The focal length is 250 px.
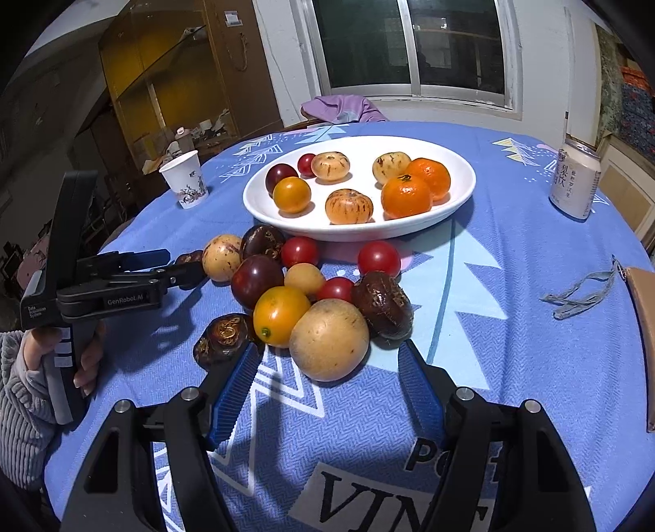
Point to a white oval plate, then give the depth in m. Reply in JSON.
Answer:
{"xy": [459, 204], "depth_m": 0.175}

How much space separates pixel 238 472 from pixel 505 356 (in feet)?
0.545

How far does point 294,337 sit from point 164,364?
0.398 ft

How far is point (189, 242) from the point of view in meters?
0.278

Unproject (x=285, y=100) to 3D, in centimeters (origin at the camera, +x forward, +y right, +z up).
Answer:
(121.1, -26.0, 106.3)

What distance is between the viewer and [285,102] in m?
1.223

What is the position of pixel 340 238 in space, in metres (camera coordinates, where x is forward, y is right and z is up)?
(0.186, 0.008, 0.030)

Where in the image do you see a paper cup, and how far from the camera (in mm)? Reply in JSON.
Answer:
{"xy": [185, 179], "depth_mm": 328}

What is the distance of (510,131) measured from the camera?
0.880m

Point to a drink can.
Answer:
(575, 181)

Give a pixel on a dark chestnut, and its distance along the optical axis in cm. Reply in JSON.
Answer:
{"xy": [223, 337], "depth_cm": 14.4}

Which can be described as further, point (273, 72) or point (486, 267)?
point (273, 72)

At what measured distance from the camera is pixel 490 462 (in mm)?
80

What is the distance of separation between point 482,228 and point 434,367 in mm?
175

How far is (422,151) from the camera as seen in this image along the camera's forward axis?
0.293m

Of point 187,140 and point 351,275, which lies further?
point 187,140

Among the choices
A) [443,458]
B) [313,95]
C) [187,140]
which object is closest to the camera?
[443,458]

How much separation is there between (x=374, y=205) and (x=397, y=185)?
0.054 meters

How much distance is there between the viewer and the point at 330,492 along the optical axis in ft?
0.296

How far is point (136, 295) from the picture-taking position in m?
0.134

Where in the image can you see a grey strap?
[581, 296]

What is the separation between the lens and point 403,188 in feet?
0.606

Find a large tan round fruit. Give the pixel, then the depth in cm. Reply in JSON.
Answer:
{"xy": [328, 339], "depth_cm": 11.8}
